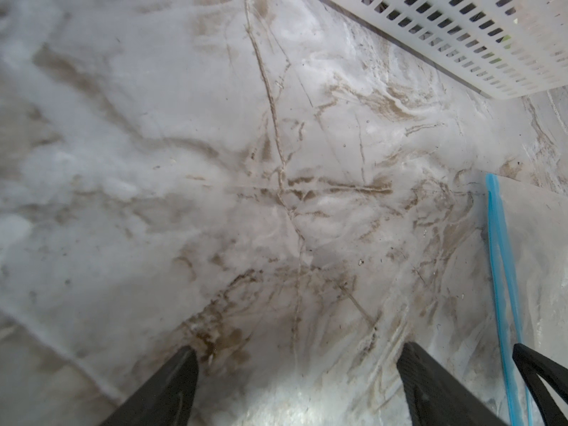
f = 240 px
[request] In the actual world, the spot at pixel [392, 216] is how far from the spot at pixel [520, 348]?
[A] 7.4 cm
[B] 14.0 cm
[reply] B
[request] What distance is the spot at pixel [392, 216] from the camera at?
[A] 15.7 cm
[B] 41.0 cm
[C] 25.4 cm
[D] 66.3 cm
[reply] A
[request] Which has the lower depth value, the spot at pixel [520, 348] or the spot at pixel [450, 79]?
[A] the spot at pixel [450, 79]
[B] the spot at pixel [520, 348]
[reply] B
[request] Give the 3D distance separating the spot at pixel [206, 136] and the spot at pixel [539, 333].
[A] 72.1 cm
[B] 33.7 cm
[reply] B
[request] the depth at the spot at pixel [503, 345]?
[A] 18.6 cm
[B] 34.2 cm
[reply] A
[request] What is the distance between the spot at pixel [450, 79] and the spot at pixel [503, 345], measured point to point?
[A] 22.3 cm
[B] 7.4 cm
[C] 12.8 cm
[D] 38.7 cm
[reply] A
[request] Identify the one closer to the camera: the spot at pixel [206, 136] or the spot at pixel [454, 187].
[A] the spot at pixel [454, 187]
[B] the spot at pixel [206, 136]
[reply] B
